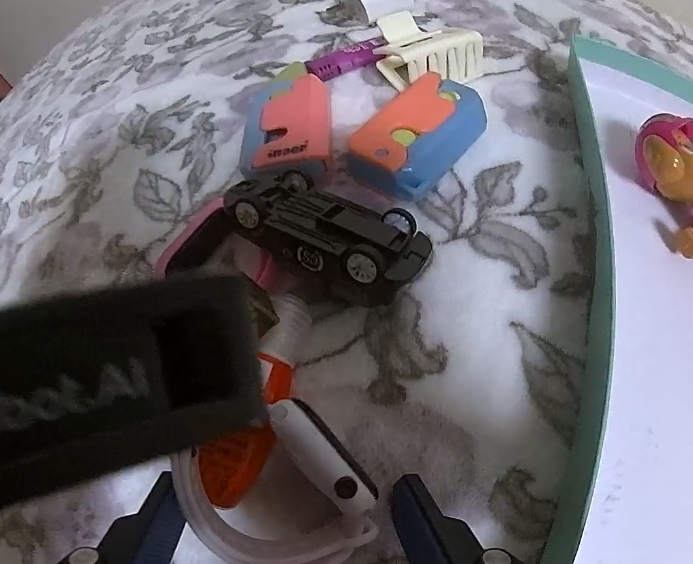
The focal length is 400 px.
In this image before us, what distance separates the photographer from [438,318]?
0.139 metres

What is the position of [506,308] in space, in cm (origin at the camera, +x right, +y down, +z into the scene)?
(5.7, 0.7, 13.7)

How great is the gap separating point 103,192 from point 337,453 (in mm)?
217

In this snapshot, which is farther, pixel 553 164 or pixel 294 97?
pixel 294 97

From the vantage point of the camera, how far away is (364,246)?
0.124m

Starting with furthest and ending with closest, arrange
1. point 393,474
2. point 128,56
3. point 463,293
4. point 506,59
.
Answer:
point 128,56
point 506,59
point 463,293
point 393,474

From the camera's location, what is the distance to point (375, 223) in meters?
0.134

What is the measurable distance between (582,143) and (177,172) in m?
0.208

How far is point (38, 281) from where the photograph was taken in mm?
195

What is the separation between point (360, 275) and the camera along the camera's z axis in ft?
0.403

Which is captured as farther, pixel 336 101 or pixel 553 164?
pixel 336 101

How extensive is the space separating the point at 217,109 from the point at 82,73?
0.293 meters

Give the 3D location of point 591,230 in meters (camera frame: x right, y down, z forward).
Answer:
(0.102, -0.027, 0.146)

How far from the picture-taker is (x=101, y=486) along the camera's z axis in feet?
0.421

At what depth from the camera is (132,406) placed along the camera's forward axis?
0.036 meters

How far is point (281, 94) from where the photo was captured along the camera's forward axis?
0.627 feet

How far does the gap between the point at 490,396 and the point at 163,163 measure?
20.7 cm

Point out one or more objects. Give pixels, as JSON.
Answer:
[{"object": "white band", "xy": [279, 557]}]
